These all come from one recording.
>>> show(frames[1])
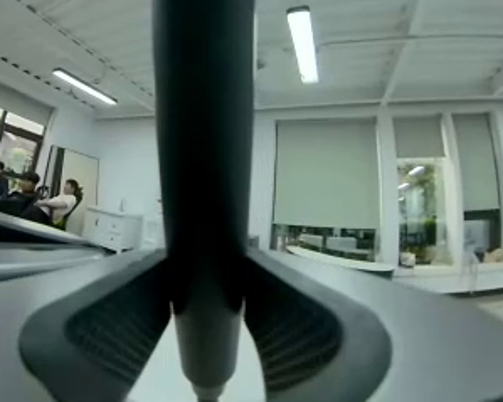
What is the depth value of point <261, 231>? approx. 3.89 m
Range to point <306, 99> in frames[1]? approx. 3.51 m
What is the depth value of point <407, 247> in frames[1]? approx. 3.41 m
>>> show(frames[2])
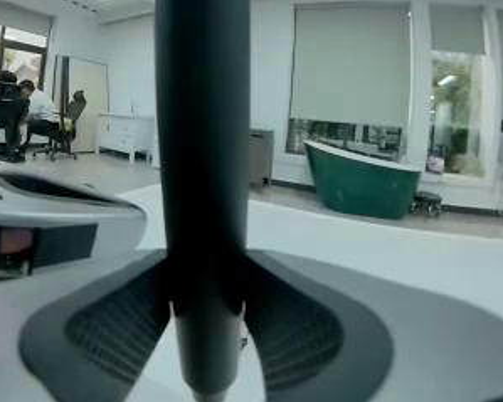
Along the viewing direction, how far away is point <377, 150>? approx. 3.12 m
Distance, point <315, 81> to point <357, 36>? approx. 0.80 m
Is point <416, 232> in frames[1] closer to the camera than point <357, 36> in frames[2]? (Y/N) N
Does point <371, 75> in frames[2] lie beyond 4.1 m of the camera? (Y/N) N
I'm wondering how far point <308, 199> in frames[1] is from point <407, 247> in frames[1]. approx. 1.53 m
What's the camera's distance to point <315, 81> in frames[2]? approx. 3.03 m
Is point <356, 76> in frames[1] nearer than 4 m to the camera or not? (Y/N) Y
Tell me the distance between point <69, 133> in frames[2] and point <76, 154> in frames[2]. approx. 0.71 m
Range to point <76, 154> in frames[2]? approx. 3.68 m
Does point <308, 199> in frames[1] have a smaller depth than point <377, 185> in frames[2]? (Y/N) N
